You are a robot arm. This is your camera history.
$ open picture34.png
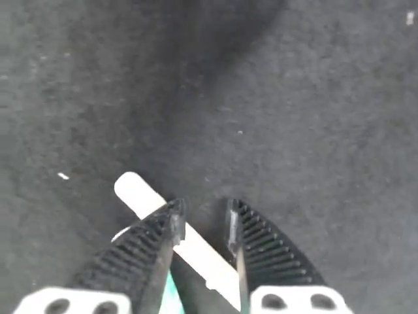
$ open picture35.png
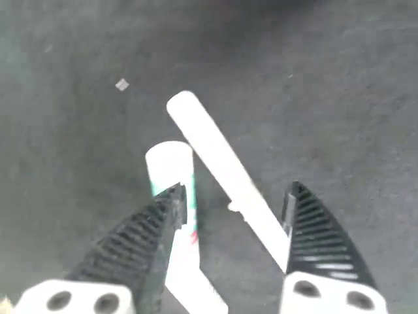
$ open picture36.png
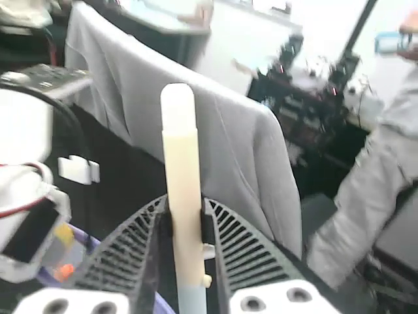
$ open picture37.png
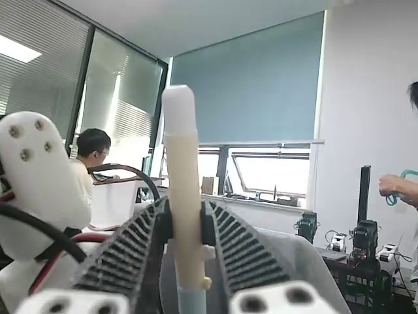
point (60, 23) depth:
2.25 metres
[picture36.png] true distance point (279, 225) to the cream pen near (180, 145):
0.42 metres
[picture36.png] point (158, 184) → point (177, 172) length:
0.43 metres
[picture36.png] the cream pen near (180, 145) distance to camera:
0.11 metres
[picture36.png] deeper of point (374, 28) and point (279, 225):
point (374, 28)
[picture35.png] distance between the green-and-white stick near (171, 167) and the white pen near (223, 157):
0.03 metres
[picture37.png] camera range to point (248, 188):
2.23 metres
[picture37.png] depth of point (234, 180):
2.33 metres
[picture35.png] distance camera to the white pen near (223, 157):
0.15 metres
